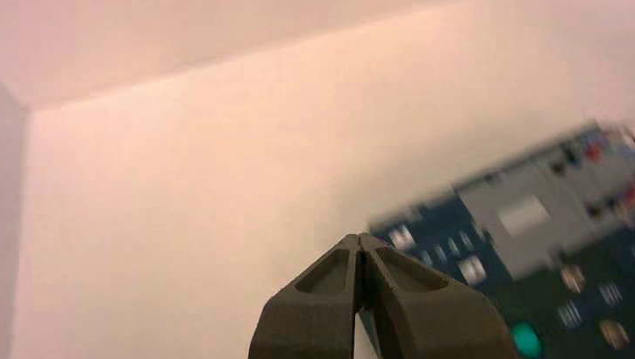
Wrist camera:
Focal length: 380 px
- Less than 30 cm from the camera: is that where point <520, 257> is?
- no
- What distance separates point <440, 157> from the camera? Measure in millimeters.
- roughly 517 mm
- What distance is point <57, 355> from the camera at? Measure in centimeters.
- roughly 43.6 cm
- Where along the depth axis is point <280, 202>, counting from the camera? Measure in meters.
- roughly 0.505 m
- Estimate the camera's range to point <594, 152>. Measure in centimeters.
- roughly 40.6 cm
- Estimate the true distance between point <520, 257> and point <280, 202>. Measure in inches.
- roughly 11.4 in
